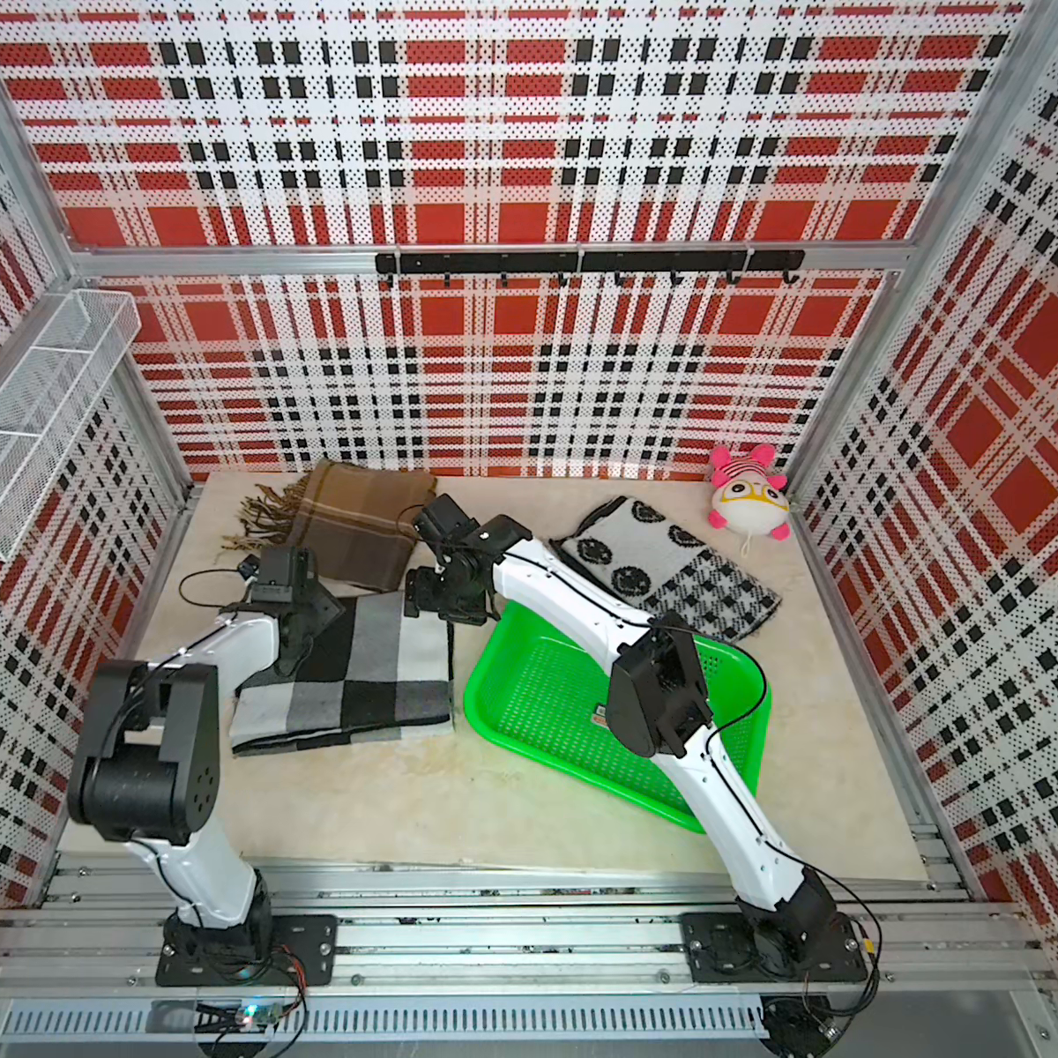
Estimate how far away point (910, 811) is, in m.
0.871
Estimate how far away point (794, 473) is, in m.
1.228
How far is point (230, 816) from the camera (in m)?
0.859
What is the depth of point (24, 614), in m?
0.835
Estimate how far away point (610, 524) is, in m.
1.123
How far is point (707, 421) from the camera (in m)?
1.186
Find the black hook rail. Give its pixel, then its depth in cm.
(504, 265), 89.9 cm
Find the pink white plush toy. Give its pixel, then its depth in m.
(750, 498), 1.110 m
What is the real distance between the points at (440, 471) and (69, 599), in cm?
66.7
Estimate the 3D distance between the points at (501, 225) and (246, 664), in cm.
67.5
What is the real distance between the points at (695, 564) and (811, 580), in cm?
22.6
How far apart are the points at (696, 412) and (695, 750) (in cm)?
72.3
